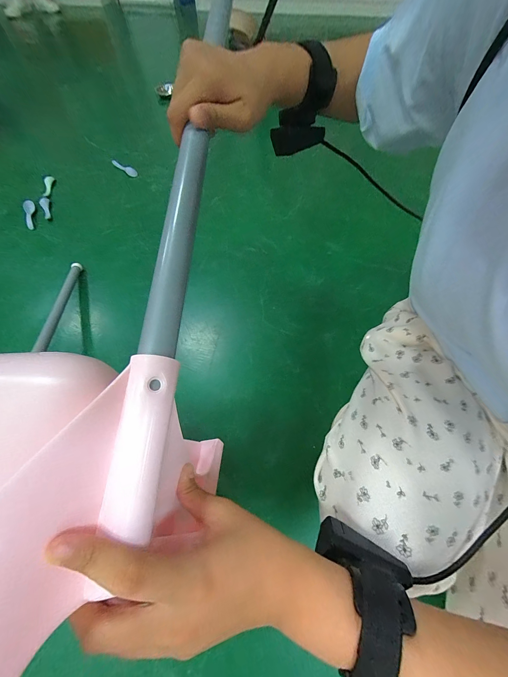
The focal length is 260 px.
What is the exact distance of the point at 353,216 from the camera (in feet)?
3.314

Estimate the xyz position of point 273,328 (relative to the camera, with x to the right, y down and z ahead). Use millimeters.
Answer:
(55, -28, 748)

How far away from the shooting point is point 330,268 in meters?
0.879

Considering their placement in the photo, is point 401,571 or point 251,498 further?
point 251,498

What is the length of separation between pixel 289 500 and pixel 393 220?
995 millimetres

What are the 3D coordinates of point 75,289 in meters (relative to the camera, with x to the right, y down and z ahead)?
(-0.554, -0.151, 0.823)

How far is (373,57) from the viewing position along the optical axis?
28.4 cm

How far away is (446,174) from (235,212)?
3.197 feet

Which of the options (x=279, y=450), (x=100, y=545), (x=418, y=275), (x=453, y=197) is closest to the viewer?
(x=100, y=545)

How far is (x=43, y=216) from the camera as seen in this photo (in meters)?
1.014

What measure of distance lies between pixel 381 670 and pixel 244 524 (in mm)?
104

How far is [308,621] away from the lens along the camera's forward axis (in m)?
0.165

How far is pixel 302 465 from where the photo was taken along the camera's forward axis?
0.579 m

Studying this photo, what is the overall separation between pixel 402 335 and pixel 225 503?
0.340 metres

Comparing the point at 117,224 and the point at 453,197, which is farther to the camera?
the point at 117,224

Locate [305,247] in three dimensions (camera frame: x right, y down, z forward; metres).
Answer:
(0.182, -0.319, 0.928)

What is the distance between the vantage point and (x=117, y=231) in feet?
3.139

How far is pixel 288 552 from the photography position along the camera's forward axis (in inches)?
7.04

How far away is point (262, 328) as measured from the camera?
0.748 m

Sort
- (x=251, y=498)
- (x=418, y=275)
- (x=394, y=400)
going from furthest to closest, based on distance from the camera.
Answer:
(x=251, y=498) > (x=394, y=400) > (x=418, y=275)

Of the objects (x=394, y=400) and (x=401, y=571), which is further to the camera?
(x=394, y=400)

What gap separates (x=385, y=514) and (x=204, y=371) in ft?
1.642

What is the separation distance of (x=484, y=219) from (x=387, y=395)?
0.209 metres
